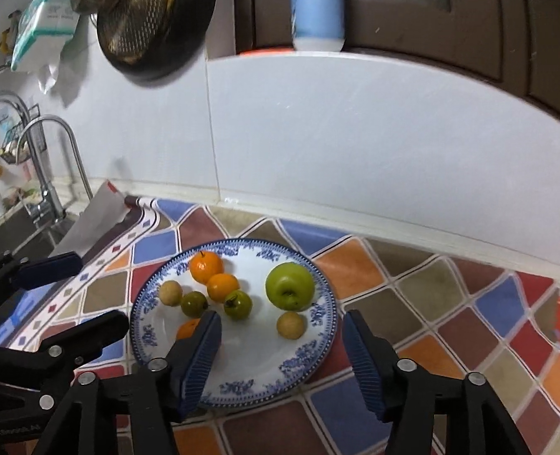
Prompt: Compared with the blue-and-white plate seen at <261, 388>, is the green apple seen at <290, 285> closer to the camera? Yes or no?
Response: no

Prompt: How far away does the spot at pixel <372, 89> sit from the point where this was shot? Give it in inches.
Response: The spot at pixel <372, 89> sits about 8.8 inches away.

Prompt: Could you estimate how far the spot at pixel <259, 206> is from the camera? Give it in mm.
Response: Close to 346 millimetres.

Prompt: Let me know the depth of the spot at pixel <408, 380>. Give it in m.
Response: 0.063 metres.

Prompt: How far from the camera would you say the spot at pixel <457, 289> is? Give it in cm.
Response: It's about 24.9 centimetres away.

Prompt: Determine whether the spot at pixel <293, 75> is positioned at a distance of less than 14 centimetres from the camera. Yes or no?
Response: no

